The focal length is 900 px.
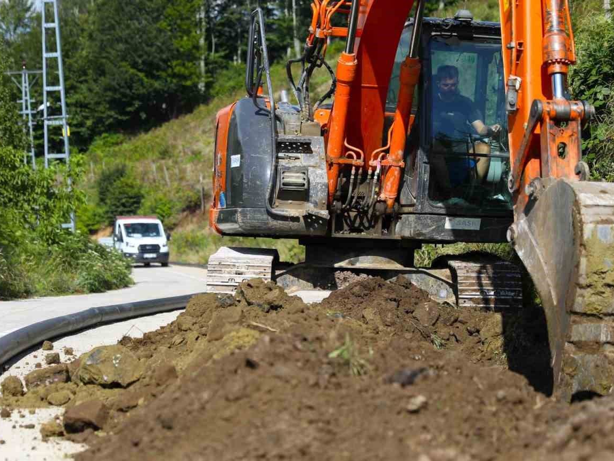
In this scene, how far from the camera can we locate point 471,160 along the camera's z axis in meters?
9.31

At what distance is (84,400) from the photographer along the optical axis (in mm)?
5428

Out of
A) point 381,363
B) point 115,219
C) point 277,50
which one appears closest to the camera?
point 381,363

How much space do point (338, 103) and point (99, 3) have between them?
7353 centimetres

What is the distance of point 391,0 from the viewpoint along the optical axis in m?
8.22

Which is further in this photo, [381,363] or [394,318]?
[394,318]

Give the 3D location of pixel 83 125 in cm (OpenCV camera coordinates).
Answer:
(-1694, -794, 6795)

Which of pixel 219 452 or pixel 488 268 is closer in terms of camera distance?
pixel 219 452

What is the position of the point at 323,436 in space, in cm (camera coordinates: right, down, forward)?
(7, 81, 356)

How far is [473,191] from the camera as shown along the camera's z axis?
9.33 m

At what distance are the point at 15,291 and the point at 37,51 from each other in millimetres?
64982

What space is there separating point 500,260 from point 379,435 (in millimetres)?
6298

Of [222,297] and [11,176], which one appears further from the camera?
[11,176]

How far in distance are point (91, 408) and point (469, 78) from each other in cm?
594

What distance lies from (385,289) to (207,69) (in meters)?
63.8

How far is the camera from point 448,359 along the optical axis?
4524 millimetres

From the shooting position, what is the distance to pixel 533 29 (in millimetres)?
6265

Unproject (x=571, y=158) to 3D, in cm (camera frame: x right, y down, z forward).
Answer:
(173, -47, 591)

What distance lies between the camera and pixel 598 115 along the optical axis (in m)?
10.1

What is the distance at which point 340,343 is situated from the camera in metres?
4.31

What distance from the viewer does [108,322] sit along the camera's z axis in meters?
10.1

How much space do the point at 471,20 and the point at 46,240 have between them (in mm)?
12057

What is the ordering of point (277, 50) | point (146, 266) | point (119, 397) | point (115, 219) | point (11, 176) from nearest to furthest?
point (119, 397), point (11, 176), point (146, 266), point (115, 219), point (277, 50)
